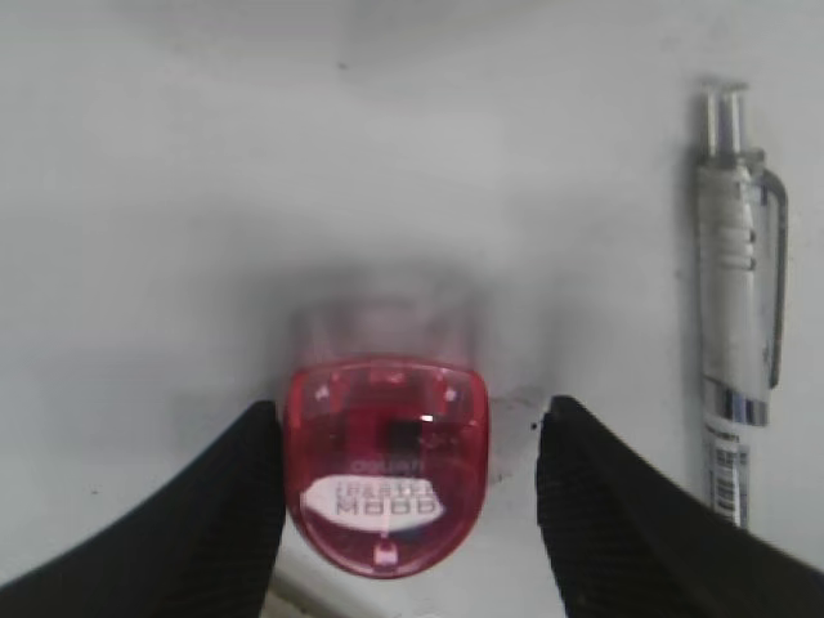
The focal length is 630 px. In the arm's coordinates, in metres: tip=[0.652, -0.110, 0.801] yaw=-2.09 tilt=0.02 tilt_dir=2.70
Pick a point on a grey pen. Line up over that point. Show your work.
Grey pen: at (742, 198)
Spot straight below the gripper: (408, 417)
Error right in the picture ≈ 0.056 m
Error up in the picture ≈ 0.043 m
Picture right, in the arm's axes = (cos(yaw), sin(yaw)) = (cos(-2.09), sin(-2.09)) = (-0.496, -0.868)
Picture up, in the arm's axes = (-sin(yaw), cos(yaw)) = (0.868, -0.496)
Move = error right * picture right + error up * picture up = 0.056 * (-0.496, -0.868) + 0.043 * (0.868, -0.496) = (0.010, -0.070) m
New position = tip + move = (0.652, -0.110) + (0.010, -0.070) = (0.662, -0.180) m
Distance to move = sqrt(0.010^2 + (-0.070)^2) = 0.071 m
Already lined up (within 0.02 m)? 0.071 >= 0.02, so no
